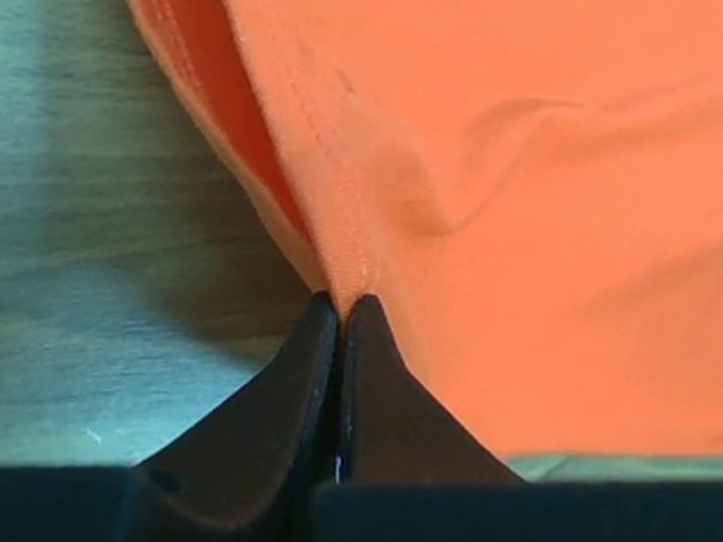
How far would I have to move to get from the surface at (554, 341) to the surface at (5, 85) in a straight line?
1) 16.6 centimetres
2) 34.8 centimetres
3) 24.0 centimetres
1
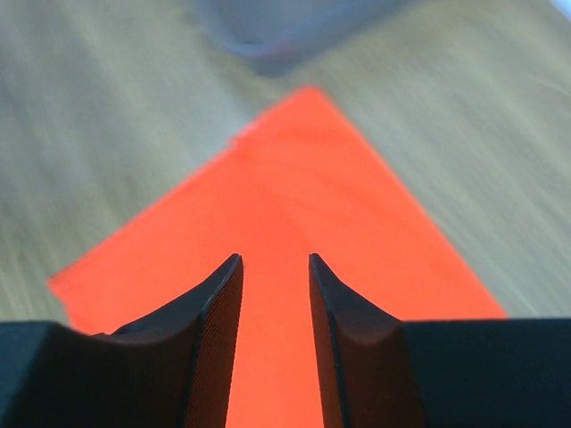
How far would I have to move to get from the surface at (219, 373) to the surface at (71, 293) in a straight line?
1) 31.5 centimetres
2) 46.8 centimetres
1
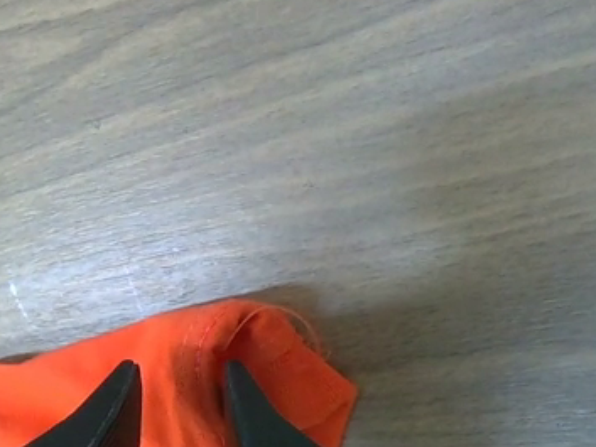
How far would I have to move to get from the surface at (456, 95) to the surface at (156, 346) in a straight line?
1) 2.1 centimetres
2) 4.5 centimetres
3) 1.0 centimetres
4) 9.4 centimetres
4
